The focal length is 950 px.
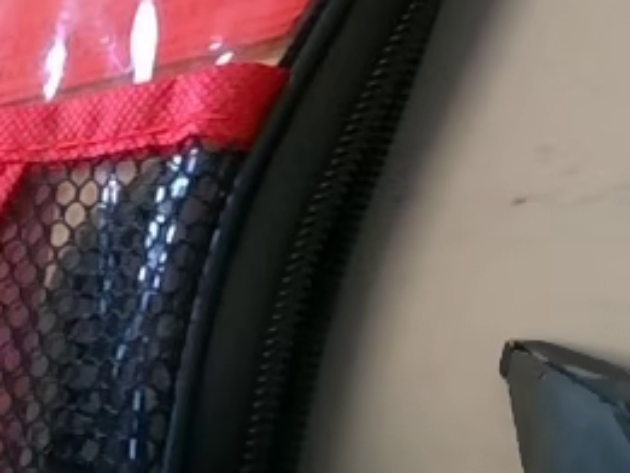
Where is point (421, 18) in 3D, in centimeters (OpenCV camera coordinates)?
(1.4, -3.1, 14.2)

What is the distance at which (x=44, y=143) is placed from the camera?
0.147m

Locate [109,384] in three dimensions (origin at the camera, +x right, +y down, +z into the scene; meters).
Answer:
(-0.029, 0.021, 0.131)

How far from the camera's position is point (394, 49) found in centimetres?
14.0

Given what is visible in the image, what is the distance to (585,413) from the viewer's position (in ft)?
0.345

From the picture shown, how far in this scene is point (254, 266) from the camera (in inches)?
5.10

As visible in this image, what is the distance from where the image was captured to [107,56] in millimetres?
150

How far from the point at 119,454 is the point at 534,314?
0.058 m

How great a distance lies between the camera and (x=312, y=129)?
5.30 inches

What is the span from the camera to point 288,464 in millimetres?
134

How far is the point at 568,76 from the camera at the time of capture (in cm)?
13.3

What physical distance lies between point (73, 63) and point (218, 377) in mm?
60

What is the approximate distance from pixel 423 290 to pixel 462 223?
10 millimetres

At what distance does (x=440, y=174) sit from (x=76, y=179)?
0.176ft

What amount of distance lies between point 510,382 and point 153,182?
5.6 cm

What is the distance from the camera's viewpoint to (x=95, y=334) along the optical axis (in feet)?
0.441

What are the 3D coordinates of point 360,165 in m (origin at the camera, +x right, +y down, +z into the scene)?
(0.006, -0.010, 0.140)

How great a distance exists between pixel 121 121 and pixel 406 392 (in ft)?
0.189
